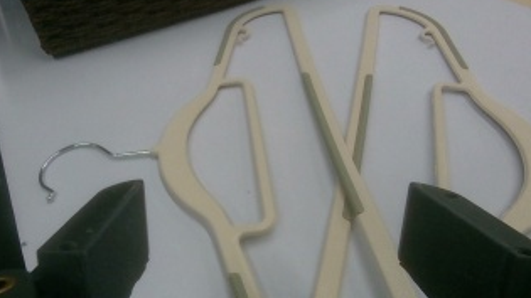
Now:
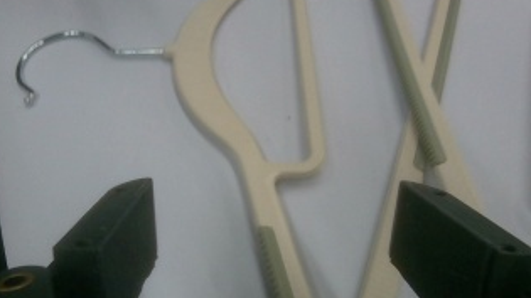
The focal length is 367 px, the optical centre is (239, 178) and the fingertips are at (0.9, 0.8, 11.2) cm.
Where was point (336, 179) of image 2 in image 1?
[285, 235]
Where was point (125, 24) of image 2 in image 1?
[121, 133]
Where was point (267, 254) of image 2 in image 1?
[236, 293]
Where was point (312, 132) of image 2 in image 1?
[265, 200]
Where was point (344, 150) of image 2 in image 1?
[291, 212]
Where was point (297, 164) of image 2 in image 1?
[255, 224]
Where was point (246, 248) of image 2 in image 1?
[221, 291]
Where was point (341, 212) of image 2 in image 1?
[291, 258]
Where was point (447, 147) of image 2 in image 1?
[364, 202]
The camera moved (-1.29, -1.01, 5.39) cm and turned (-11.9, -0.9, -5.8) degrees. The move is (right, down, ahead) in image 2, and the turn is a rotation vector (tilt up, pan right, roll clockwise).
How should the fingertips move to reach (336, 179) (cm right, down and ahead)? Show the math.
In image 1: (285, 235)
Lens distortion: small
Corrected for the turn = (285, 235) rotated by (11.9, 0.9, 5.8) degrees = (288, 163)
Disparity in x = 288 − 336 = -48 px
Pixels from centre = 288 − 239 = 49 px
Depth = (focal length × move right − pixels from centre × move ahead) ÷ disparity = (367 × (-1.29) − 49 × 5.39) ÷ (-48) = (-473.43 − 264.11) ÷ (-48) = -737.54 ÷ (-48) = 15.4 cm
Right of the camera = (x − centre x) × depth ÷ focal length = (336 − 239) × 15.4 ÷ 367 = 4.1 cm
Down from the camera = (y − centre y) × depth ÷ focal length = (179 − 178) × 15.4 ÷ 367 = 0.0 cm
From the fingertips = (right, down, depth) − fingertips = (4.1, 0.0, 15.4) − (0.9, 0.8, 11.2) = (3.2, -0.8, 4.2) cm
Is that point where the fingertips would close? no
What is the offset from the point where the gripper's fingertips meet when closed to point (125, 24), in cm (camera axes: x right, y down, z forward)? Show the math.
In image 1: (121, 133)
Lens distortion: small
Corrected for the turn = (121, 133) rotated by (11.9, 0.9, 5.8) degrees = (131, 41)
Disparity in y = 41 − 24 = 17 px
Pixels from centre = 41 − 178 = -137 px
Depth = (focal length × move down − pixels from centre × move ahead) ÷ disparity = (367 × (-1.01) − (-137) × 5.39) ÷ 17 = (-370.67 − (-738.43)) ÷ 17 = 367.76 ÷ 17 = 21.6 cm
Right of the camera = (x − centre x) × depth ÷ focal length = (125 − 239) × 21.6 ÷ 367 = -6.7 cm
Down from the camera = (y − centre y) × depth ÷ focal length = (24 − 178) × 21.6 ÷ 367 = -9.1 cm
From the fingertips = (right, down, depth) − fingertips = (-6.7, -9.1, 21.6) − (0.9, 0.8, 11.2) = (-7.6, -9.9, 10.4) cm
Is that point where the fingertips would close? no
